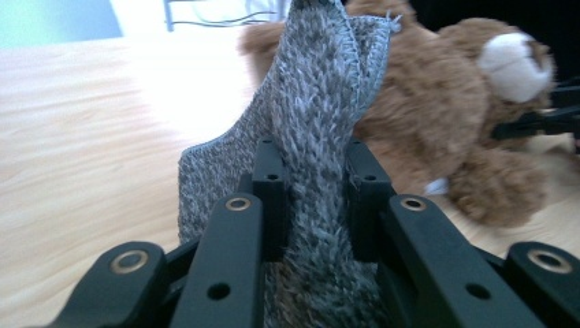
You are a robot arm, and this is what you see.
Euclidean the spot at <186, 258>–the grey fuzzy cloth @ <322, 123>: 53 mm
the grey fuzzy cloth @ <322, 123> range from camera: 91 mm
the spot at <37, 120> camera distance: 297 mm
depth at the spot at <114, 197>: 239 mm
front-most of the spot at <476, 239>, the spot at <361, 192>: the spot at <361, 192>
depth reading for the spot at <103, 116>: 311 mm
